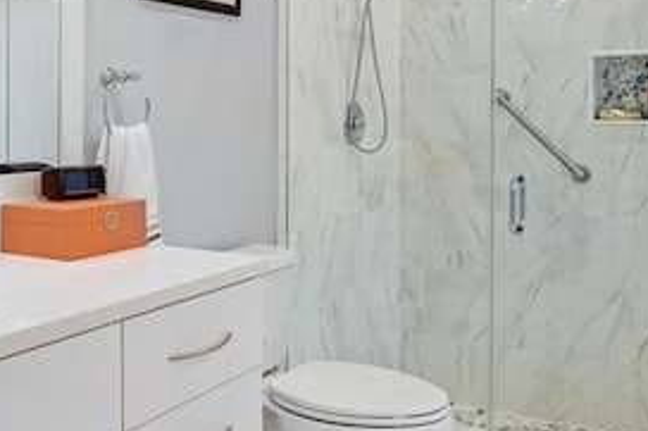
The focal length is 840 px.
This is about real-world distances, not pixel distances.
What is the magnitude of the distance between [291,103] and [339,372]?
0.86 meters

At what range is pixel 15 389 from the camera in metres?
1.15

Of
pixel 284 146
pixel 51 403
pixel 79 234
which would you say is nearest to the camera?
pixel 51 403

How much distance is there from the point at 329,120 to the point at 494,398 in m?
1.07

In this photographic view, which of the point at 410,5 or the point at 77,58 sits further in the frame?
the point at 410,5

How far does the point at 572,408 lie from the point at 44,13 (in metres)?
2.08

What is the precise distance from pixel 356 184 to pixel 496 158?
49 centimetres

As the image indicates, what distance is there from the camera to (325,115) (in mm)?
2843

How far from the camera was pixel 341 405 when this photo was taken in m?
2.11

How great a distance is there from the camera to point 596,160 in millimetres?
2729

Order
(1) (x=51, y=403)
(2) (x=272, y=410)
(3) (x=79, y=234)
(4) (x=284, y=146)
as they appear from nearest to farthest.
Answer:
(1) (x=51, y=403) → (3) (x=79, y=234) → (2) (x=272, y=410) → (4) (x=284, y=146)

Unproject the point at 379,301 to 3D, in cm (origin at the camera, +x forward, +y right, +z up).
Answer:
(307, 20, -30)

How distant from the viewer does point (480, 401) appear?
9.44ft

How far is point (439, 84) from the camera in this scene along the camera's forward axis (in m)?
2.90

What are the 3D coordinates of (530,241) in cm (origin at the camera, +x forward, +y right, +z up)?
(284, 68, -8)

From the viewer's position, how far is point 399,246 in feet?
10.2

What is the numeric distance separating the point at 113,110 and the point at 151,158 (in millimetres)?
169

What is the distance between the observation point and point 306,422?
2.11 meters

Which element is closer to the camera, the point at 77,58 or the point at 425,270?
the point at 77,58

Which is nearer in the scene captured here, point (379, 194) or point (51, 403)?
point (51, 403)

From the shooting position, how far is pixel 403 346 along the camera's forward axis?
3.12 metres

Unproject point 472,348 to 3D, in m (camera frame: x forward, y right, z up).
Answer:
(2.94, 0.50, -0.44)

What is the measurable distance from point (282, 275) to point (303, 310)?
1.29ft
